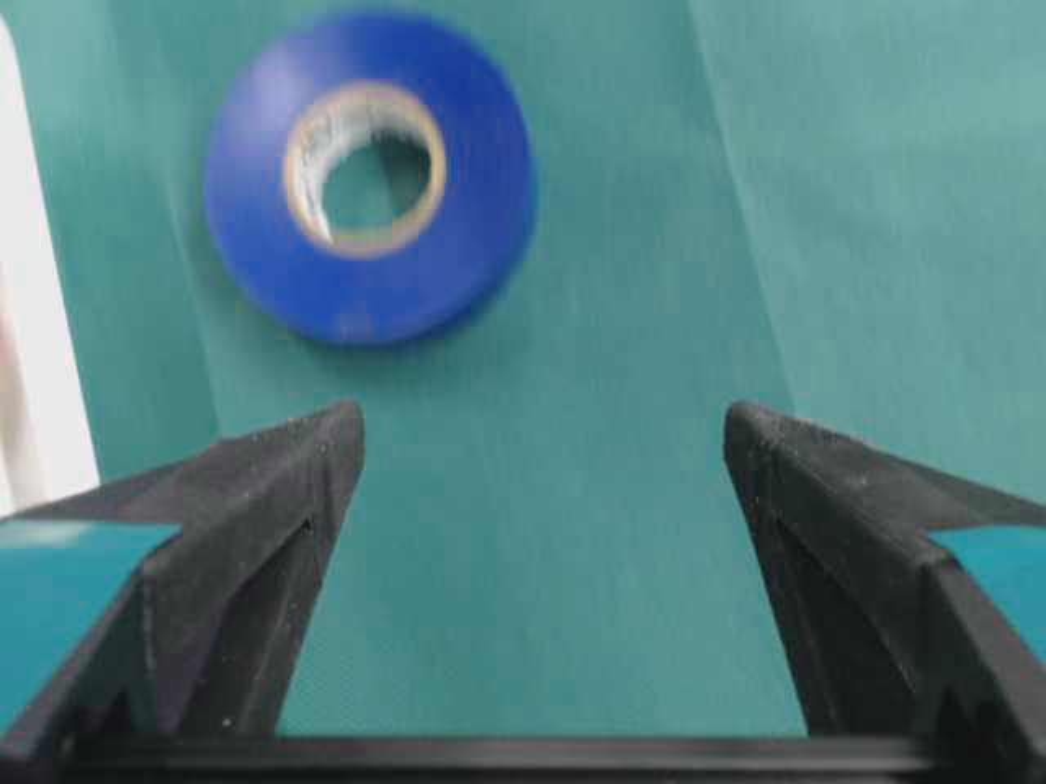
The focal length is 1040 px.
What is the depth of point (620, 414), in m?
0.233
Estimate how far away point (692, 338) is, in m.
0.233
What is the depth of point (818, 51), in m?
0.239
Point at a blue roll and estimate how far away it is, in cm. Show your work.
Position in the image: (353, 77)
Endpoints: (206, 178), (535, 178)
Size in the image = 535 - 206 = 329 px
True size: about 7.4 cm
Distance = focal length * true size / size in the image = 1040 * 7.4 / 329 = 23.4 cm
